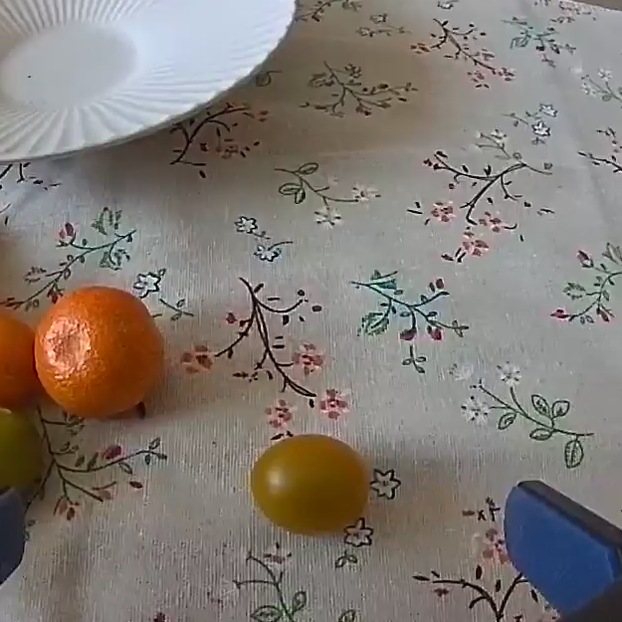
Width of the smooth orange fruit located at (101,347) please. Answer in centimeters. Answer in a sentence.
The real width of the smooth orange fruit located at (101,347) is roughly 3.7 cm.
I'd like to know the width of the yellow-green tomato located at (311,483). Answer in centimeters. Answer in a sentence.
The span of the yellow-green tomato located at (311,483) from edge to edge is 3.1 cm.
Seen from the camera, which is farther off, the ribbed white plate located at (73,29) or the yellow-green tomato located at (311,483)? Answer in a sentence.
Measured from the camera, the farther of the ribbed white plate located at (73,29) and the yellow-green tomato located at (311,483) is the ribbed white plate.
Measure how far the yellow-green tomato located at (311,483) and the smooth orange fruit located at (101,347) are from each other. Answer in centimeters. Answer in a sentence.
Between the yellow-green tomato located at (311,483) and the smooth orange fruit located at (101,347), the distance is 6.7 cm.
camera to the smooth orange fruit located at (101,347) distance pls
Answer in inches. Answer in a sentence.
The distance between the lens and the smooth orange fruit located at (101,347) is 7.8 in.
